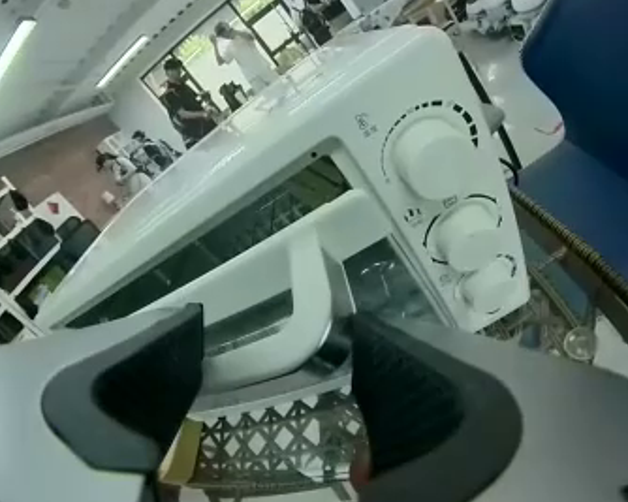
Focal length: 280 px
estimated depth of point (x=454, y=305) (m): 0.219
measured depth of point (x=446, y=256) (m): 0.170
measured distance point (x=431, y=117) to point (x=516, y=66) (m): 2.265
point (x=431, y=117) depth from viewpoint (m): 0.119
camera range gap point (x=209, y=44) over point (x=78, y=42) (m): 1.334
point (x=414, y=115)/point (x=516, y=66) closer to camera: point (x=414, y=115)
